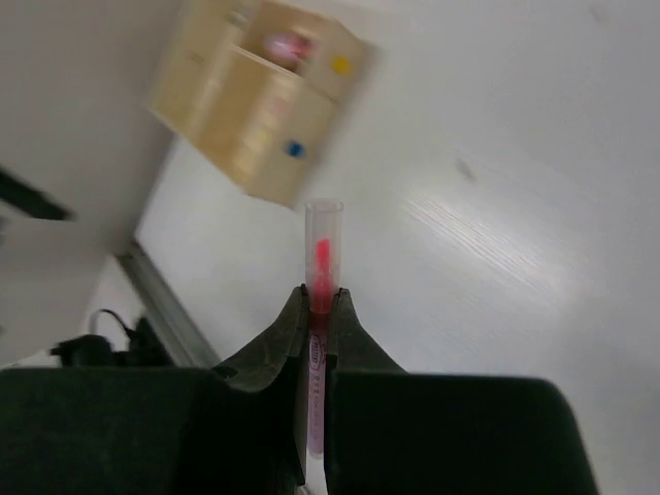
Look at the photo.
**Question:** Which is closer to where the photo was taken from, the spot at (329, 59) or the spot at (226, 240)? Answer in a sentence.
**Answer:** The spot at (329, 59) sits closer.

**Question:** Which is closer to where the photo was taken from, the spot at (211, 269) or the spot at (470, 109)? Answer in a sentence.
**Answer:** The spot at (470, 109) sits closer.

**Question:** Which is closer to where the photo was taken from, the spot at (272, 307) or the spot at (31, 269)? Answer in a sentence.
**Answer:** The spot at (272, 307) sits closer.

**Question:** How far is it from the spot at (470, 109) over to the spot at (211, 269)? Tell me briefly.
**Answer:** Roughly 43.6 cm.

